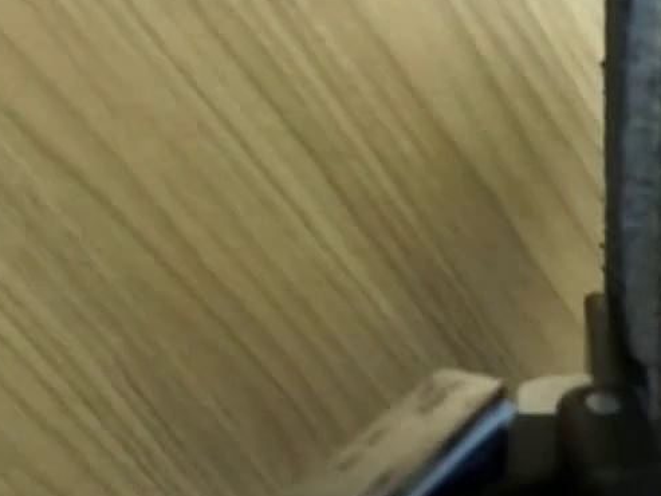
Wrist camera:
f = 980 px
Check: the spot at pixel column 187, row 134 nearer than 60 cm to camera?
Yes
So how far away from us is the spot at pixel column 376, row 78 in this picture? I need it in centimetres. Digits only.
27.4
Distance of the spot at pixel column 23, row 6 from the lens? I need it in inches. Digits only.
11.3
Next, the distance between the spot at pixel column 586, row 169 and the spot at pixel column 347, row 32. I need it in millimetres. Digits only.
76
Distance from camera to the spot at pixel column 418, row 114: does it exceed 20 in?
No
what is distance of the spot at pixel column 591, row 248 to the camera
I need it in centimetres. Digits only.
27.8
